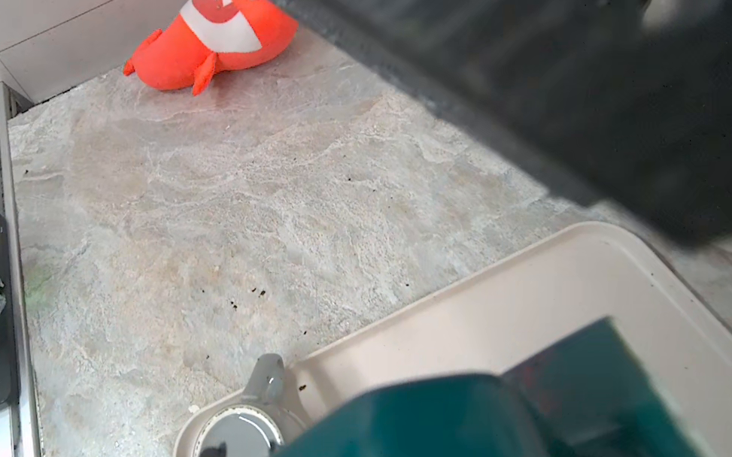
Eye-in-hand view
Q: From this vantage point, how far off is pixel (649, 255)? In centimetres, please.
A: 44.7 cm.
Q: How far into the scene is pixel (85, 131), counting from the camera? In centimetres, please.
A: 53.8 cm.
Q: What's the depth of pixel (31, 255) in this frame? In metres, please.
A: 0.463 m.
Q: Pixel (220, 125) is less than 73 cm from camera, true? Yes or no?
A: Yes.
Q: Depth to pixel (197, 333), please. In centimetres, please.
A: 42.5 cm.
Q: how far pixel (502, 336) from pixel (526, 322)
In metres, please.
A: 0.021 m.
